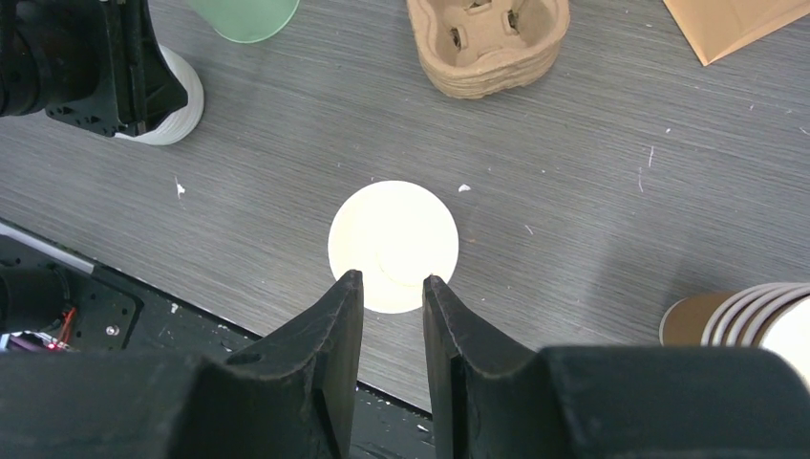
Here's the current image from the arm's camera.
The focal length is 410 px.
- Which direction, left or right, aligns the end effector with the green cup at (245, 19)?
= left
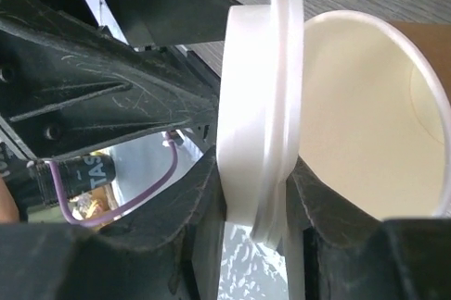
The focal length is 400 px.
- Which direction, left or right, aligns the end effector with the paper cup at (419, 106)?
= right
